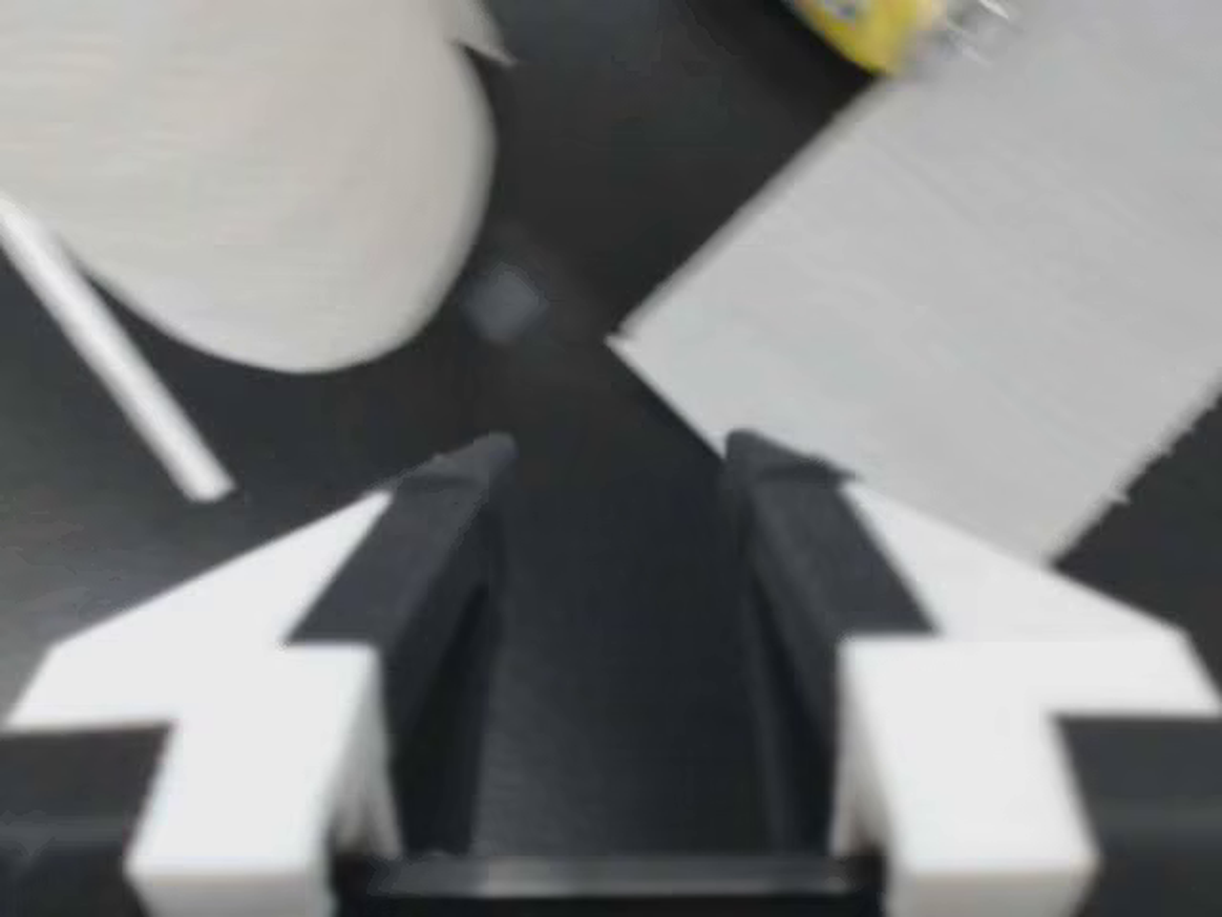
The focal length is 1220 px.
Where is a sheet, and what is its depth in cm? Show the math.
Position in the image: (974, 325)
Endpoints: (855, 107), (1169, 440)
Apparent size = √((1169 − 855)² + (440 − 107)²) = 458 px
True size ≈ 13.9 cm
Distance from the camera = focal length × true size ÷ apparent size = 1220 × 13.9 ÷ 458 = 37.0 cm
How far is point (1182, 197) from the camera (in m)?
0.364
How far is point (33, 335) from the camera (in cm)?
40.0
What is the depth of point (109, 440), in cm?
38.6
